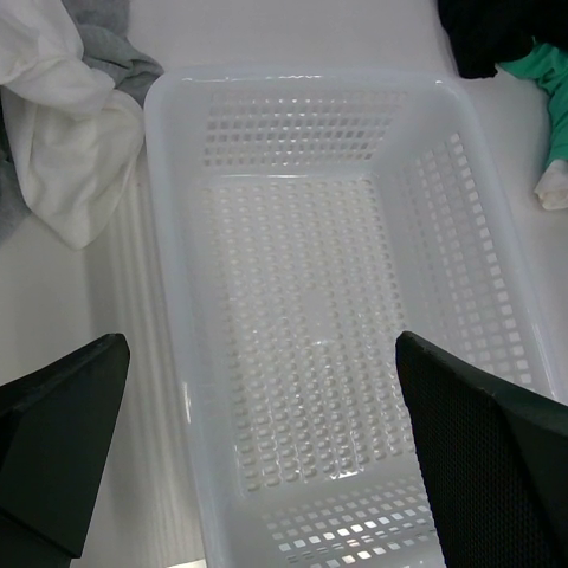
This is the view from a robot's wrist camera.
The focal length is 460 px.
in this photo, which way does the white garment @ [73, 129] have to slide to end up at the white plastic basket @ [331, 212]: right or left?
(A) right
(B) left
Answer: A
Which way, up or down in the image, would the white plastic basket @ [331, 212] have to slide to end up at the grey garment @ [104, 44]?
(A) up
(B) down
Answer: A
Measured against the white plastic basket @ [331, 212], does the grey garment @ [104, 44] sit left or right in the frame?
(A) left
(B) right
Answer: A
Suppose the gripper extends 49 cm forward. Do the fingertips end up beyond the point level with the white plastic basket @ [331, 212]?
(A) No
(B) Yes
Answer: B
